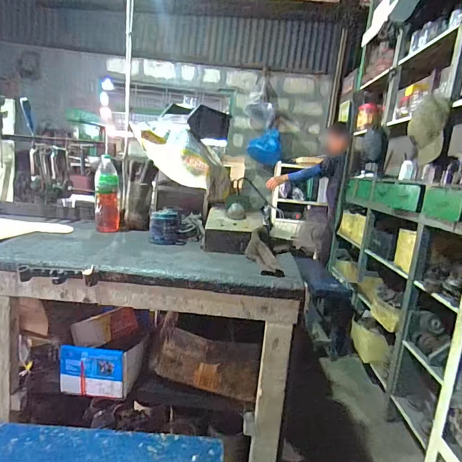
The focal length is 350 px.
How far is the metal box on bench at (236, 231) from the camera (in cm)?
112.2
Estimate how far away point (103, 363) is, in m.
0.956
